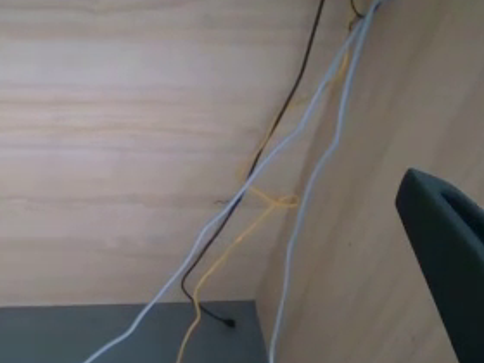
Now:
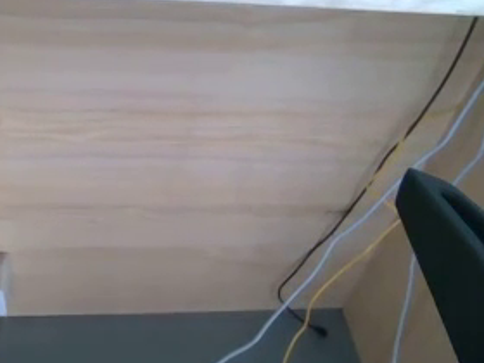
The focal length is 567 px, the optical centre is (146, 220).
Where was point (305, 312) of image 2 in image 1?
[215, 304]
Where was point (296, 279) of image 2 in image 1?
[197, 269]
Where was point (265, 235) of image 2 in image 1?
[157, 226]
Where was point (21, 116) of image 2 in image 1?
out of view
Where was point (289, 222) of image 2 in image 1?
[179, 212]
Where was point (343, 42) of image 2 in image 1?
[189, 29]
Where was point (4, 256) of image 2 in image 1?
out of view
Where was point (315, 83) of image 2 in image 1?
[171, 71]
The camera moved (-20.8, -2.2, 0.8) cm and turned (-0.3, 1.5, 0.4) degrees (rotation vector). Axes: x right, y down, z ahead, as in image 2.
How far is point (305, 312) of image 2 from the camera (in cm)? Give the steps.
Match in image 1: (215, 304)
Lens distortion: small
With the camera's turn undone = (215, 304) rotated by (0.3, -1.5, -0.4) degrees = (201, 300)
Parallax in x = 201 - 305 = -104 px
Pixels from centre = 201 - 146 = 55 px
Depth = (focal length * move right - pixels from centre * move ahead) / parallax = (567 * (-20.8) - 55 * 0.8) / (-104) = (-11793.6 - 44) / (-104) = -11837.6 / (-104) = 113.8 cm
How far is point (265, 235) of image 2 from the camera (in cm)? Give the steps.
Match in image 1: (157, 226)
Lens distortion: small
With the camera's turn undone = (157, 226) rotated by (0.3, -1.5, -0.4) degrees = (142, 223)
Parallax in x = 142 - 265 = -123 px
Pixels from centre = 142 - 146 = -4 px
Depth = (focal length * move right - pixels from centre * move ahead) / parallax = (567 * (-20.8) - (-4) * 0.8) / (-123) = (-11793.6 - (-3.2)) / (-123) = -11790.4 / (-123) = 95.9 cm
